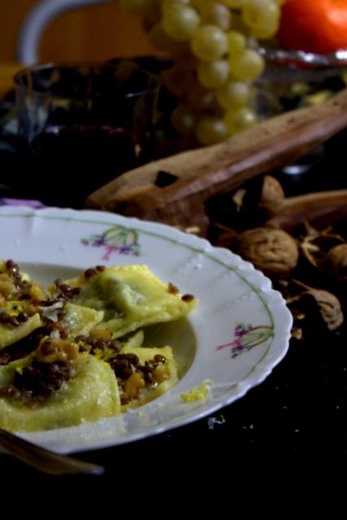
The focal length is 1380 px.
For the grape near x=209, y=42, the width is 2.4 centimeters.
At its longest, the walnut in shell near x=269, y=250 measures roughly 3.6 centimeters.
The actual length of the ravioli near x=130, y=298 is close to 6.6 centimeters.
Between the walnut in shell near x=269, y=250 and the grape near x=209, y=42, the one that lies farther from the camera is the grape.
The segment joining the grape near x=209, y=42 and the ravioli near x=130, y=298 has a length of 26.5 centimeters.
